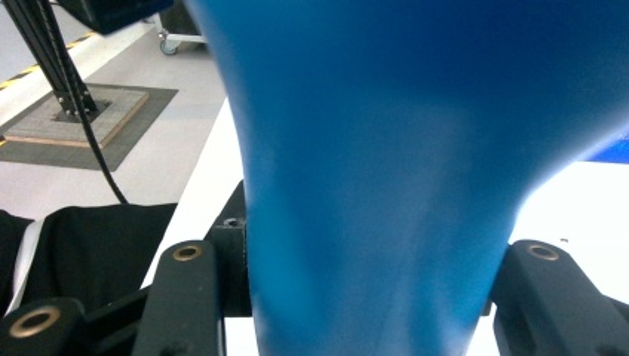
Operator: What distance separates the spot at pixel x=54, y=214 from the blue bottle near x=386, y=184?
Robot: About 36.4 cm
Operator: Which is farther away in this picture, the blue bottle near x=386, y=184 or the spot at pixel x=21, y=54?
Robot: The spot at pixel x=21, y=54
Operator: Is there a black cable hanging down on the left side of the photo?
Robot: Yes, a black cable hangs down on the left side.
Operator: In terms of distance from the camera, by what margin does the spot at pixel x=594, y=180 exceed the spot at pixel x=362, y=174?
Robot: About 20.0 cm
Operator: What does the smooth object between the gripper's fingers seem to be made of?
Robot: It seems to be made of smooth plastic.
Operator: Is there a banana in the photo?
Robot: No, there isn't.
